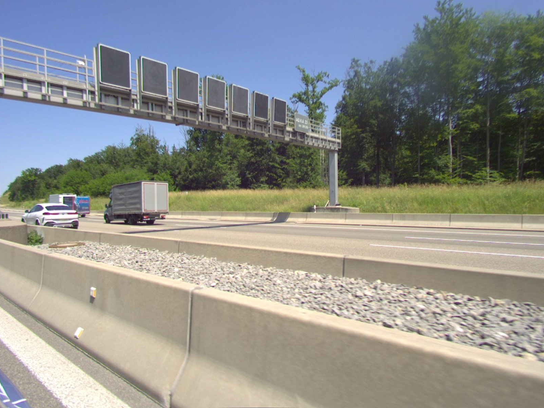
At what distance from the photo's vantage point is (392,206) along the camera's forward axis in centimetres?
2826

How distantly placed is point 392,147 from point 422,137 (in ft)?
21.3

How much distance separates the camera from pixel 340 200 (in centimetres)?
3238

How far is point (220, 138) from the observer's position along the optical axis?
209 ft

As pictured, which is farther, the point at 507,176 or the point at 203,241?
the point at 507,176

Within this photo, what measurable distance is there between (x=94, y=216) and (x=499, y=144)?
2294 inches

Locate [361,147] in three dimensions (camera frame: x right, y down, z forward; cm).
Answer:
(1465, -909, 5646)

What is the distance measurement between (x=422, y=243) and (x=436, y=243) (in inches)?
20.7

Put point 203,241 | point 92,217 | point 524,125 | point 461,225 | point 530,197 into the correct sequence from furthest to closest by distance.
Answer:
1. point 524,125
2. point 530,197
3. point 461,225
4. point 92,217
5. point 203,241

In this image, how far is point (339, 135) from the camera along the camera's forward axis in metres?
30.2

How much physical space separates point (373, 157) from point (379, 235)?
50.2 meters

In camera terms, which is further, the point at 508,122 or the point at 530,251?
the point at 508,122

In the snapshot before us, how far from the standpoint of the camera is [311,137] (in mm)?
27258

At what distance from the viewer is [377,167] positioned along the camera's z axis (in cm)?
6505

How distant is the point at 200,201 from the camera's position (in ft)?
137

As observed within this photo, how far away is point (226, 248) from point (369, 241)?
5.65 metres

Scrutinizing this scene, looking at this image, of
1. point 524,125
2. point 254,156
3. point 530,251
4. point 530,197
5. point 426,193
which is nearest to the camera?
point 530,251

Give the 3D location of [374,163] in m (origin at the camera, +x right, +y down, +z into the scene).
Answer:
(18.88, -7.31, 63.23)

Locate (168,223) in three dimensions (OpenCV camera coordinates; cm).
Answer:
(-809, 147, 2626)

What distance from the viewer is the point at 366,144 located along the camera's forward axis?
56130 mm

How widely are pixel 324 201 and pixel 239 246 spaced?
2127 cm

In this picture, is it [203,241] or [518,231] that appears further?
[518,231]

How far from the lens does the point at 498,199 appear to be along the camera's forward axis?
24.6m
